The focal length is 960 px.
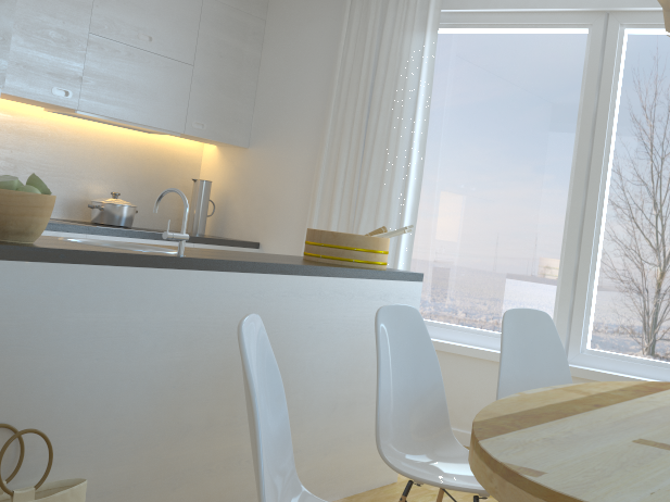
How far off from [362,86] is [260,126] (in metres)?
0.85

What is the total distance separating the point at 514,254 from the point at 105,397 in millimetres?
2977

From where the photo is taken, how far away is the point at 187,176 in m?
6.49

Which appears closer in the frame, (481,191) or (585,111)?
(585,111)

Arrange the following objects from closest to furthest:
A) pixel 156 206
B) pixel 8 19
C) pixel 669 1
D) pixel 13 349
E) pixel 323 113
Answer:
1. pixel 669 1
2. pixel 13 349
3. pixel 156 206
4. pixel 8 19
5. pixel 323 113

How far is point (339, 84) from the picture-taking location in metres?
5.91

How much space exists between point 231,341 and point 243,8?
11.1ft

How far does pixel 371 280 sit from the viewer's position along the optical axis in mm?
4030

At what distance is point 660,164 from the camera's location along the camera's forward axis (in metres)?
4.90

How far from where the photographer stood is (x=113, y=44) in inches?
210

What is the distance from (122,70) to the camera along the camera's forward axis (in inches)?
213

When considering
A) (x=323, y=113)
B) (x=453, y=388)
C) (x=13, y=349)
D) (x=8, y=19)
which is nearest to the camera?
(x=13, y=349)

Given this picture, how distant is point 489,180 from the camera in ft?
17.9

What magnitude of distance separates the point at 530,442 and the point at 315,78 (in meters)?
4.45

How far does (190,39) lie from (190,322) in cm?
305

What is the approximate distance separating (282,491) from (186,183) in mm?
4530

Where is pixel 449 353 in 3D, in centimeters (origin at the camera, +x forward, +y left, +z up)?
(544, -65, -58)

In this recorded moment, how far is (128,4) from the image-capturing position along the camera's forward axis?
5386 millimetres

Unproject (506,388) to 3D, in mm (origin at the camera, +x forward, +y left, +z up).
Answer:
(3352, -601, -480)

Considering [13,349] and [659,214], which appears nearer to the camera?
[13,349]

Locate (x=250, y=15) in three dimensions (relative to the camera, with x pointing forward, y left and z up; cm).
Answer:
(620, 54, 152)

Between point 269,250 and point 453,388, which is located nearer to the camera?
point 453,388

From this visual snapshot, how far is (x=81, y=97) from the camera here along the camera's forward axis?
521cm
